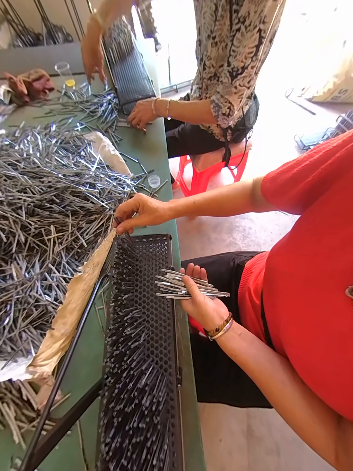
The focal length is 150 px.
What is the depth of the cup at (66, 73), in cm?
74.3
